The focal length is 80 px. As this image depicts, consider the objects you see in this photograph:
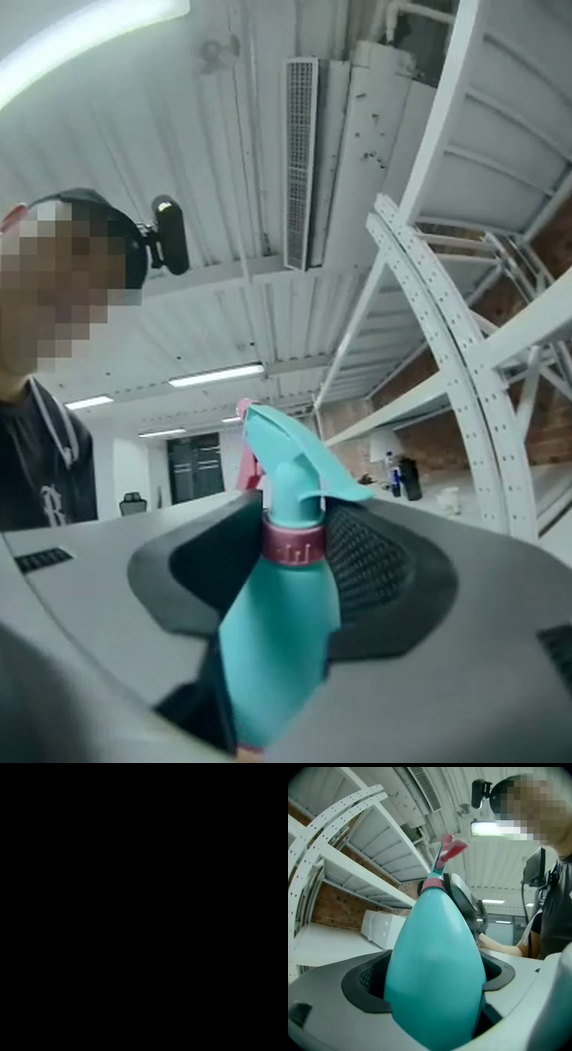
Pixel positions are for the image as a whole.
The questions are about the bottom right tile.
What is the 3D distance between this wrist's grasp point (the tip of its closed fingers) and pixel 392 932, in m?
0.509

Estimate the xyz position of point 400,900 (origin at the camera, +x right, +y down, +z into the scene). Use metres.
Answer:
(-0.206, -0.061, 0.578)

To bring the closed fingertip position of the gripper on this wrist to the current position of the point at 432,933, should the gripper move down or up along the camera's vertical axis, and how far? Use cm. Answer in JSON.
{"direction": "up", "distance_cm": 3.2}

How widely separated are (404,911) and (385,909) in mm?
314

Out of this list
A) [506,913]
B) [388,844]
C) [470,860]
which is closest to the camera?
[388,844]

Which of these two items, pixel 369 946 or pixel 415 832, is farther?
pixel 415 832

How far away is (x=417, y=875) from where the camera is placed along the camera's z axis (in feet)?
3.406

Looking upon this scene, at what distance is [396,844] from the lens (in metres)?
0.594

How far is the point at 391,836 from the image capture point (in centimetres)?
51.7

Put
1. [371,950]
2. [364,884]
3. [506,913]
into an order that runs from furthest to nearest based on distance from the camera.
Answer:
[506,913], [364,884], [371,950]

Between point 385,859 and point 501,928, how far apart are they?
15.254ft

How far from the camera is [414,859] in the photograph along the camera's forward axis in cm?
74.6

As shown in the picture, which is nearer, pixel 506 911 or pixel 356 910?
pixel 356 910

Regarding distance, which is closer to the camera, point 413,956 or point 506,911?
point 413,956

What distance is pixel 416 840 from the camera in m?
1.152

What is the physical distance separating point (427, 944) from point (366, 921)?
0.859 meters

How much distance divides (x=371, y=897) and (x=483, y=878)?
2.691 meters

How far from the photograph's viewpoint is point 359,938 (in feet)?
1.891

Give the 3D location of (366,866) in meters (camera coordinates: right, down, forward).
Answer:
(-0.774, -0.518, 0.824)

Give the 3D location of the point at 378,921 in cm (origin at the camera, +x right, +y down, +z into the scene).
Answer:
(-38.9, 8.9, 57.3)

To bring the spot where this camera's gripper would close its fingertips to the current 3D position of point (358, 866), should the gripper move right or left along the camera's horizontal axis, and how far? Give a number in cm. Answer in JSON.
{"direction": "left", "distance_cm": 33.4}

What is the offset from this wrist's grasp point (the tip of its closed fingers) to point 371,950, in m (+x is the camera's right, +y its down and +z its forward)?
(-0.379, 0.209, 0.335)

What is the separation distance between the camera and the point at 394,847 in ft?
2.054

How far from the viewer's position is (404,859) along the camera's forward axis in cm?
76.5

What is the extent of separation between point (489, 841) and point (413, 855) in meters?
1.524

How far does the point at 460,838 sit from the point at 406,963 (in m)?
1.681

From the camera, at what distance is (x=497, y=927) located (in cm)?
320.7
